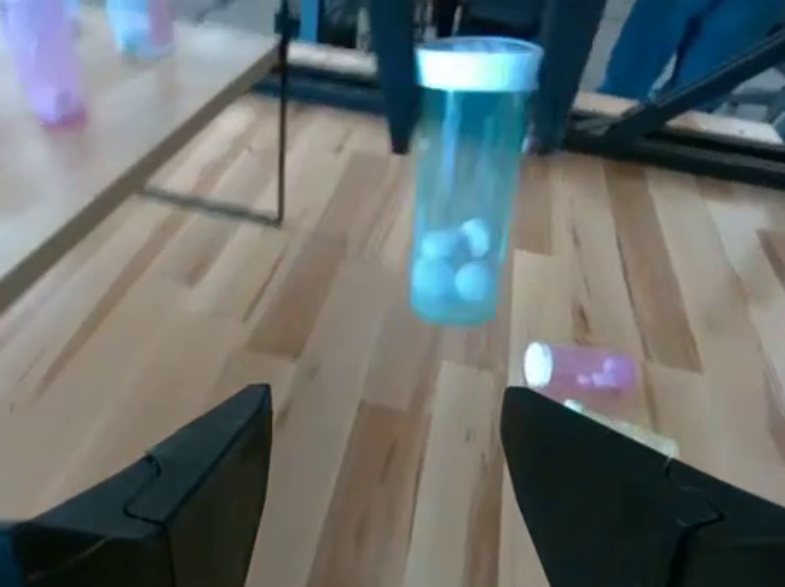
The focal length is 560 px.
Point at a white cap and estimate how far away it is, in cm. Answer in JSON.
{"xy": [465, 63], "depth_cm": 12.7}
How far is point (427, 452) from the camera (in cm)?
31.3
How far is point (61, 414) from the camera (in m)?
0.31
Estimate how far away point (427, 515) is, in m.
0.29
